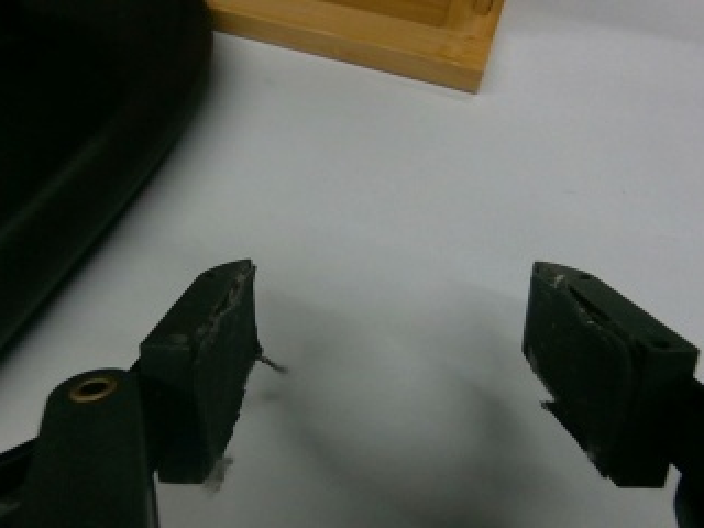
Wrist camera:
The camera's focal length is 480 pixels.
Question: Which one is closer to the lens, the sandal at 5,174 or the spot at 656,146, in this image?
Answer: Pretty sure it's the sandal at 5,174.

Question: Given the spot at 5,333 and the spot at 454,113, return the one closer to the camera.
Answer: Closer: the spot at 5,333

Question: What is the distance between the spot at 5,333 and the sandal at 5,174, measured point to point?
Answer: Estimated: 1.4in.

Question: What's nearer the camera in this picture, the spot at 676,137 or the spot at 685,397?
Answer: The spot at 685,397 is the nearer one.

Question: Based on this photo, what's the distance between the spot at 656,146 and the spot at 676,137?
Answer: My estimate is 0.4in.

